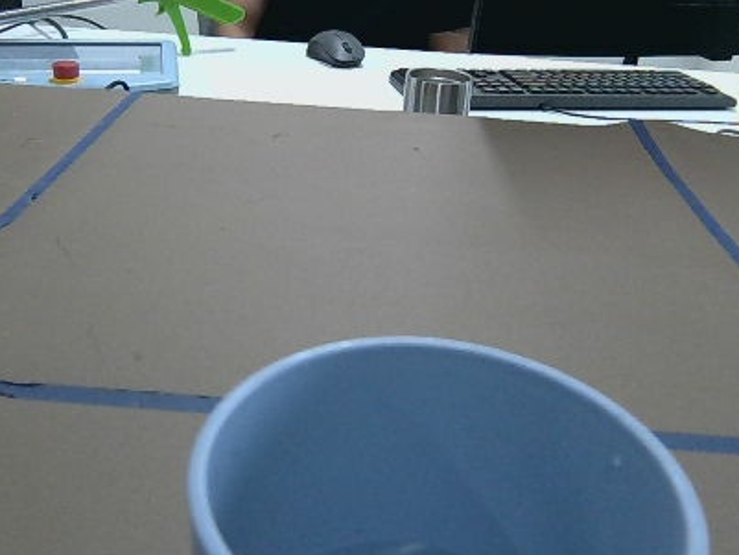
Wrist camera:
### Taking depth into account, what's the distance between the spot at column 544, row 203 and the spot at column 242, row 209? No need to be exact. Use a full sentence.
Measured point to point, the spot at column 544, row 203 and the spot at column 242, row 209 are 186 mm apart.

### Tell me how far into the scene the spot at column 225, row 487 sits, measured from the camera. No need to be exact. Use a full sentence.
The spot at column 225, row 487 has a depth from the camera of 146 mm.

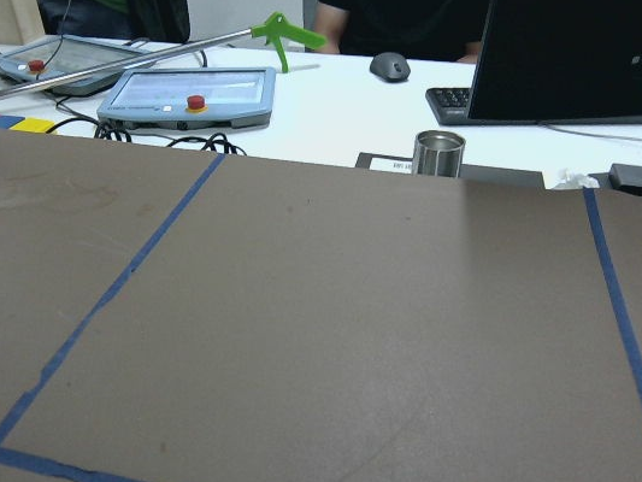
### Taking depth into account, what's the distance between the spot at column 122, row 117 and the spot at column 115, row 417? No need to be exact. Use a full sentence.
Measured point to point, the spot at column 122, row 117 and the spot at column 115, row 417 are 664 mm apart.

### Tell me how far into the scene the spot at column 572, row 104 sits, measured from the camera. No need to be exact. Use a full sentence.
The spot at column 572, row 104 has a depth from the camera of 646 mm.

